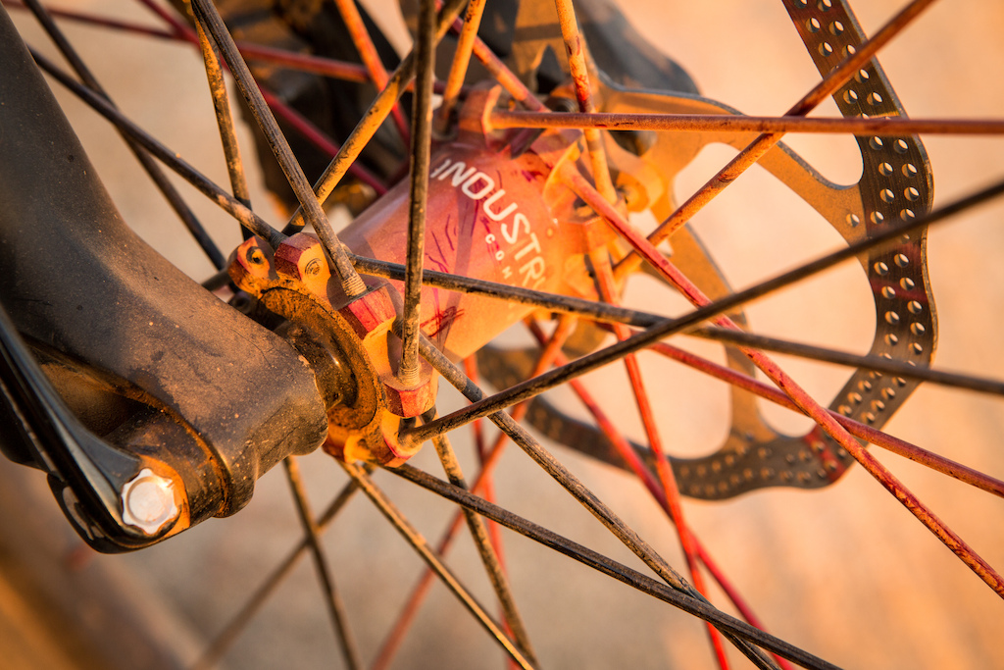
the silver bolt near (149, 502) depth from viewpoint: 8.0 inches
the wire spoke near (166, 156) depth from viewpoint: 10.0 inches
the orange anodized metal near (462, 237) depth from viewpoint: 9.5 inches
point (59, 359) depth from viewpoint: 8.4 inches
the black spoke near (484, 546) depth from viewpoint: 9.9 inches
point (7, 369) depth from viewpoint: 7.7 inches
